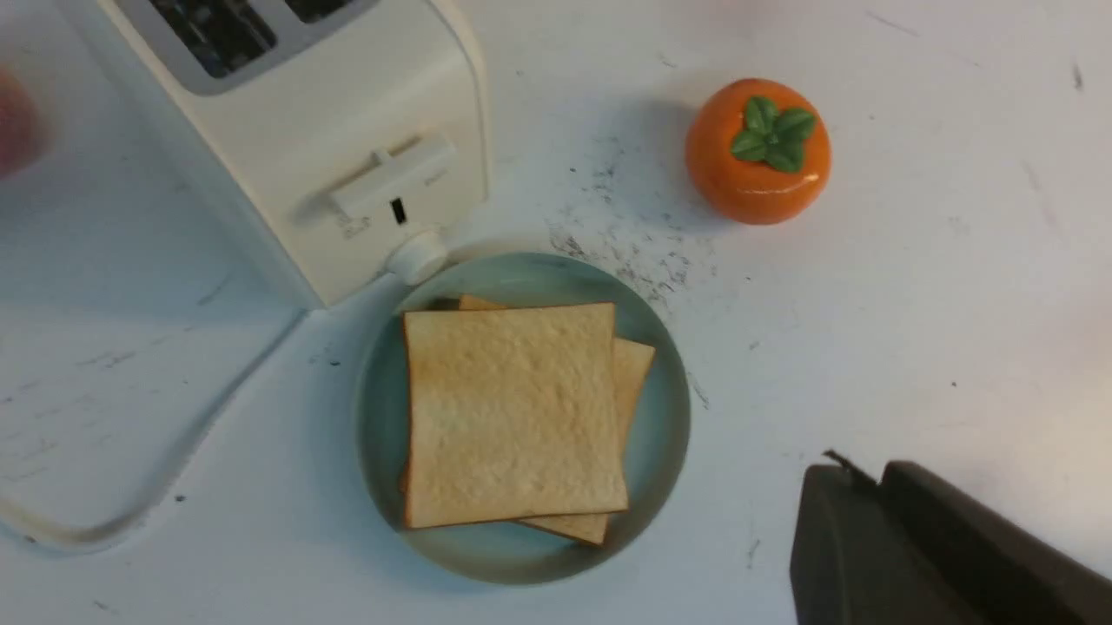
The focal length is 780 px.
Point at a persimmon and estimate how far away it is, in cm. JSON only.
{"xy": [758, 140], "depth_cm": 43.0}
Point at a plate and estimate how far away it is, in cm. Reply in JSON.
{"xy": [496, 552], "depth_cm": 40.1}
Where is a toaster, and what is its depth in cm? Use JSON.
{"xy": [310, 98], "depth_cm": 29.5}
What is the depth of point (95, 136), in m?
0.44
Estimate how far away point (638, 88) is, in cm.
49.3
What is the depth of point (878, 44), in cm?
53.0
